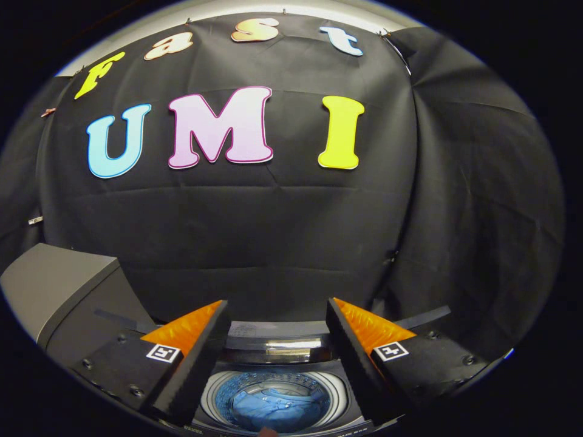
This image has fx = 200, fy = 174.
Looking at the surface at <189, 178> and the surface at <376, 216>, the one further back is the surface at <376, 216>.
Judging by eye, the surface at <303, 162> is 62.7 cm from the camera.
From where the picture was taken, the surface at <209, 332> is about 9.1 cm away.
From the surface at <303, 162> to the surface at <317, 132> it is 13.2 cm.
In camera coordinates, the surface at <213, 210> has a depth of 62.3 cm.
The surface at <153, 165> appears at a camera distance of 53.4 cm.
